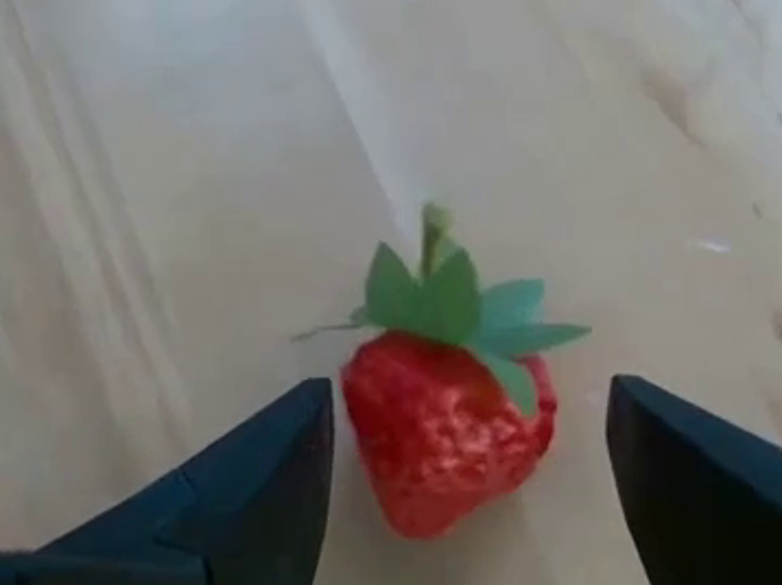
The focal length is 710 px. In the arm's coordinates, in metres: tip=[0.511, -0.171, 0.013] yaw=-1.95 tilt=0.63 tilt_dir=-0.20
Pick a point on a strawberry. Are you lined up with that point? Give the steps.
Strawberry: at (446, 426)
Where the gripper would land, going straight down: (477, 404)
Offset right in the image ≈ -0.004 m
Offset up in the image ≈ -0.005 m
Image right, in the arm's axes = (cos(yaw), sin(yaw)) = (cos(-1.95), sin(-1.95)) = (-0.370, -0.929)
Image up, in the arm's axes = (-sin(yaw), cos(yaw)) = (0.929, -0.370)
Move = offset right × image right + offset up × image up = -0.004 × (-0.370, -0.929) + (-0.005) × (0.929, -0.370) = (-0.003, 0.006) m
Target = tip + move = (0.511, -0.171) + (-0.003, 0.006) = (0.508, -0.165) m
Length of the move = √((-0.003)² + 0.006²) = 0.007 m
Lined up (within 0.02 m)? 0.007 < 0.02, so yes
